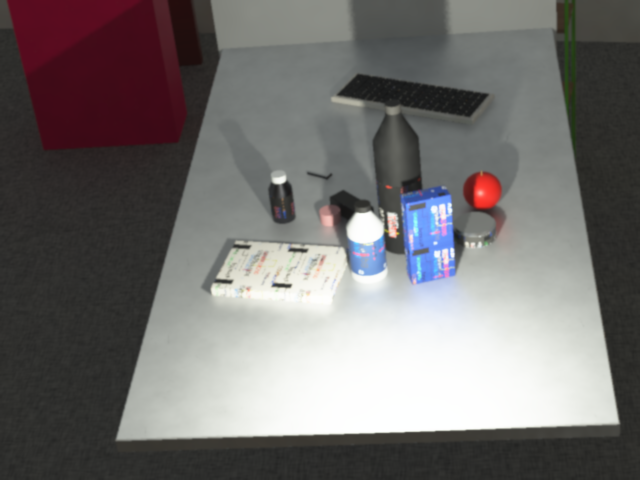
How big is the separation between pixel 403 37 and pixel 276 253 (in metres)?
0.995

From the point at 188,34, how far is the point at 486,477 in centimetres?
245.9

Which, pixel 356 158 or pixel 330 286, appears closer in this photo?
pixel 330 286

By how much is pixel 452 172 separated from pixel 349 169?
224mm

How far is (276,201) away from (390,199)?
281 mm

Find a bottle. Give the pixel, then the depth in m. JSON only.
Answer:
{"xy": [366, 244], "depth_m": 2.586}

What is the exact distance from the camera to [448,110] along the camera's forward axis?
3128mm

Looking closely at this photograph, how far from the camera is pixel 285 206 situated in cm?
281.5

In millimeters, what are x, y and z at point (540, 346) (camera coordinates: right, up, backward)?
(386, -187, -2425)

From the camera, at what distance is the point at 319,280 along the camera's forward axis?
2627 millimetres

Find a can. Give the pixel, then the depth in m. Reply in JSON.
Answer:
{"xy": [474, 230], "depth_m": 2.684}

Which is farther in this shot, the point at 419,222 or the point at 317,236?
the point at 317,236

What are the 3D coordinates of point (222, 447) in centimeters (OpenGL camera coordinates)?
(-16.4, -34.9, -232.8)

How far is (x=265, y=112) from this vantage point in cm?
324.4

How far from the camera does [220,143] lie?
3.143m

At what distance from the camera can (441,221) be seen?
2552 mm

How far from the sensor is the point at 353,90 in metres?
3.254

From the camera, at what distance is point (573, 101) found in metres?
4.242

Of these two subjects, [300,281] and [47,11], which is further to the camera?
[47,11]
